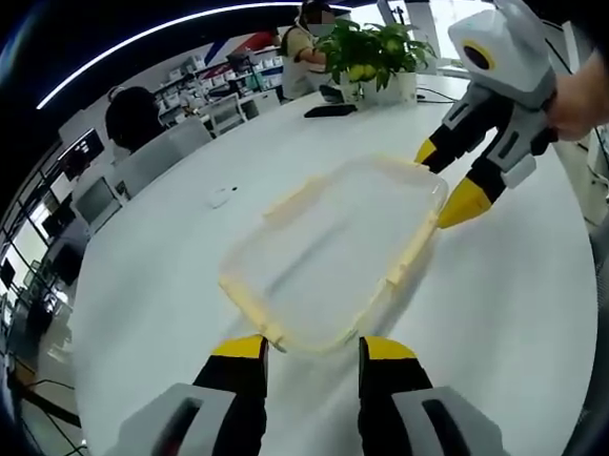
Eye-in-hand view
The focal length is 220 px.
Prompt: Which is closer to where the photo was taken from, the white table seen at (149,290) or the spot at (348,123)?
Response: the white table seen at (149,290)

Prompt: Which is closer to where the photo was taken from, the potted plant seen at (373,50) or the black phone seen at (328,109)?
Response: the potted plant

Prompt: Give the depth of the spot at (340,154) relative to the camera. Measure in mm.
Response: 386 millimetres

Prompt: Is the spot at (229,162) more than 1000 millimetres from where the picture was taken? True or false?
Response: false

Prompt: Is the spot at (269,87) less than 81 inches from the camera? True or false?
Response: false

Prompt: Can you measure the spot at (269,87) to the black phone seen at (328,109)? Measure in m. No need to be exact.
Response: 4.17 metres

